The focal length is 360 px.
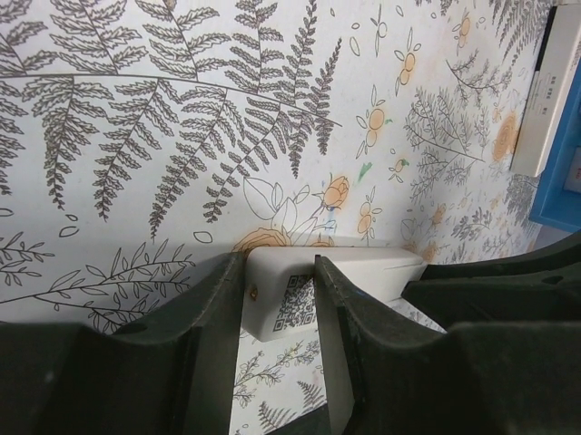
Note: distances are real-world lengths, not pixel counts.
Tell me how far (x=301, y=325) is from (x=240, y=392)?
57mm

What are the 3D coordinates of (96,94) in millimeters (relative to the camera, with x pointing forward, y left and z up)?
(96, 51, 34)

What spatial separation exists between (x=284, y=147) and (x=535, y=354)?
4.97 inches

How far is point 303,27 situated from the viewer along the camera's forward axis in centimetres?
13.4

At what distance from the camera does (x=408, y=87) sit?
195 mm

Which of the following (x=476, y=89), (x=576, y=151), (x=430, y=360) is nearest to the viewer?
(x=430, y=360)

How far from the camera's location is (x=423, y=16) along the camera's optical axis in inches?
7.18

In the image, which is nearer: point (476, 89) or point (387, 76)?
point (387, 76)

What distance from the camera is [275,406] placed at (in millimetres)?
214

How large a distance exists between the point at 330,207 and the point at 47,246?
12.5 cm

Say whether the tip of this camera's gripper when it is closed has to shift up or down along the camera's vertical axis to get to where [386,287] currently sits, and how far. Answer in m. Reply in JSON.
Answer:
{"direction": "down", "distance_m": 0.022}

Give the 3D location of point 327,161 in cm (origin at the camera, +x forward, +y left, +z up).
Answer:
(17.0, -2.1, 2.8)

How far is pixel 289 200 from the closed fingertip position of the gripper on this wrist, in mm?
30

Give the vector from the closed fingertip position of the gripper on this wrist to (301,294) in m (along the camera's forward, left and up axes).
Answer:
(0.003, -0.009, -0.014)

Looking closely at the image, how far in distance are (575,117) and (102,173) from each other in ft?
1.806

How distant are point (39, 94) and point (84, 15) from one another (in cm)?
2.3

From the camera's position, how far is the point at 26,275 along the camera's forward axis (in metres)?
0.099

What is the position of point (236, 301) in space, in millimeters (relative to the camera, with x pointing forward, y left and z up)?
(124, 16, -28)

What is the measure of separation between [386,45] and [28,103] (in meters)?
0.151

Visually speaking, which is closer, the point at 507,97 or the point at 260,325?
the point at 260,325

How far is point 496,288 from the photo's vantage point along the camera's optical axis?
0.664 ft

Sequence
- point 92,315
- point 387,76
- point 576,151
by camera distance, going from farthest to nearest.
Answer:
point 576,151
point 387,76
point 92,315

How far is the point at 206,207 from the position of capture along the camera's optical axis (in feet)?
0.436

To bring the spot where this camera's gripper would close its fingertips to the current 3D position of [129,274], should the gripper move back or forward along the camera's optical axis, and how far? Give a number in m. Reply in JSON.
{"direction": "back", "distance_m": 0.029}

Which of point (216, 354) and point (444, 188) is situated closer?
point (216, 354)

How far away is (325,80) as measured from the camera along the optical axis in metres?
0.151

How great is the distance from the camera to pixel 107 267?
11.5 cm
